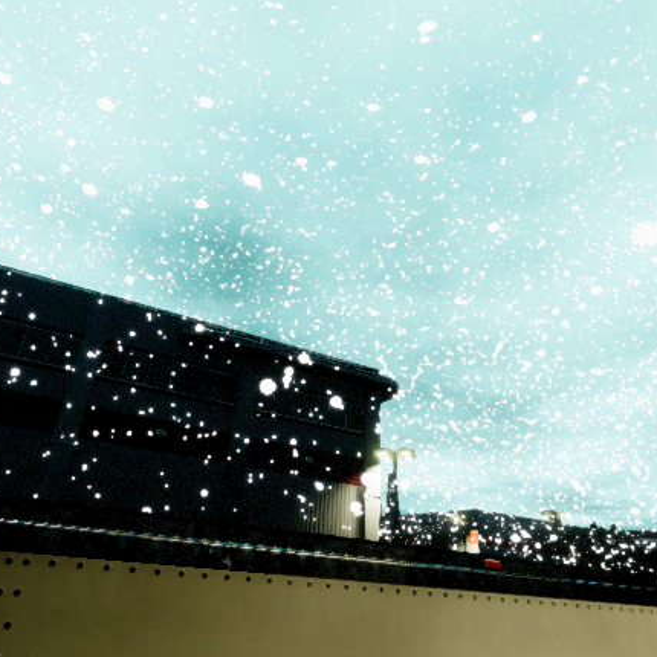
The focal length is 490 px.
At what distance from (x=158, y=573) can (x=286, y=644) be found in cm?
78

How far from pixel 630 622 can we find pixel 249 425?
73.4 ft

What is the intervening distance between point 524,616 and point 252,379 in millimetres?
23385

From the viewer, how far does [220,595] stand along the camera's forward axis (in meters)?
2.48

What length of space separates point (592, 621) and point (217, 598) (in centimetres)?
281

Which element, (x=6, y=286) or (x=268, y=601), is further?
(x=6, y=286)

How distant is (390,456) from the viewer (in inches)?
1123

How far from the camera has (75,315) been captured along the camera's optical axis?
74.6ft

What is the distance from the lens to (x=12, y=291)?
2169cm

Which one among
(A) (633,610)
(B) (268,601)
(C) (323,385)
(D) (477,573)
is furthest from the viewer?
(C) (323,385)

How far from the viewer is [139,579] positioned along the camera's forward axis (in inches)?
91.1

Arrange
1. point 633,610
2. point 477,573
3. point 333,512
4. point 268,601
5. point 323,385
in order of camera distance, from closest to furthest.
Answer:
point 268,601 < point 477,573 < point 633,610 < point 333,512 < point 323,385

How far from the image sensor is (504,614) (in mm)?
3318

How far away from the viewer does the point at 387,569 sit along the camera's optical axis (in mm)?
2990

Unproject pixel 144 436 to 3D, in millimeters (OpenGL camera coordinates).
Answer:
(-8716, -5107, -22449)

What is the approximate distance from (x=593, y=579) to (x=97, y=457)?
21.5m

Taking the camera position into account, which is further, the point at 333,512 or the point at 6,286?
the point at 333,512

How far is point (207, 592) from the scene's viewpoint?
2447 millimetres

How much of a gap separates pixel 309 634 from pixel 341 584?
311 mm

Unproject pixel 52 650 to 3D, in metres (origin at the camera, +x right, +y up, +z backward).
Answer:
(-1.19, -1.39, -2.05)

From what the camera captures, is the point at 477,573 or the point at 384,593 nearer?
the point at 384,593

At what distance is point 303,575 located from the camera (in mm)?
2715

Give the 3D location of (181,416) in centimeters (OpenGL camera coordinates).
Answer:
(-735, -438, -2366)
